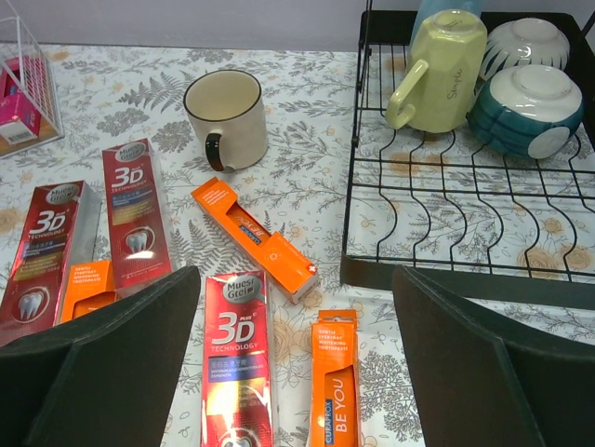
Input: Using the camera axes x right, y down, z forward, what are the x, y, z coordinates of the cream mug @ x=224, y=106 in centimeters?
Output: (-8.9, -14.6, 44.2)
